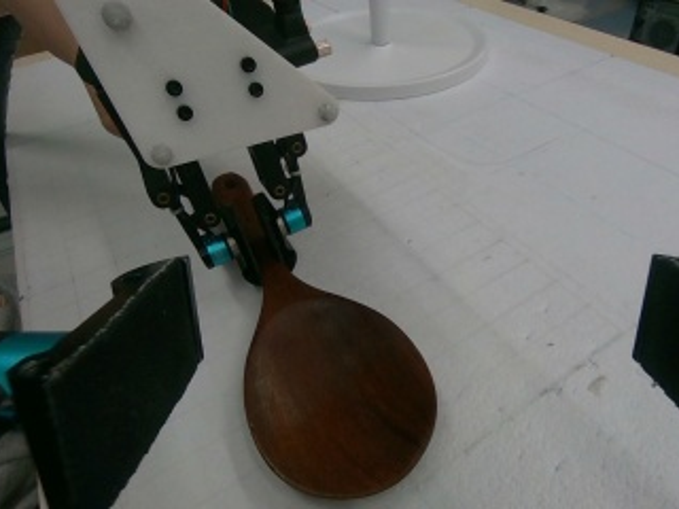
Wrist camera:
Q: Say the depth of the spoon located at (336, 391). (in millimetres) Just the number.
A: 182
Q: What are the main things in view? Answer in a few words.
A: Robot grippers, a brown spoon, a white round base, a white tabletop
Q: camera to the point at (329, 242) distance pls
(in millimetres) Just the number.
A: 268
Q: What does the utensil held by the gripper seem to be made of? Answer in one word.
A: Wood
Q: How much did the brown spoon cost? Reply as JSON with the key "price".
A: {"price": "can't tell from the photo"}
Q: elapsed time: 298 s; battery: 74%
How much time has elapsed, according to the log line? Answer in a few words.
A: 298 seconds
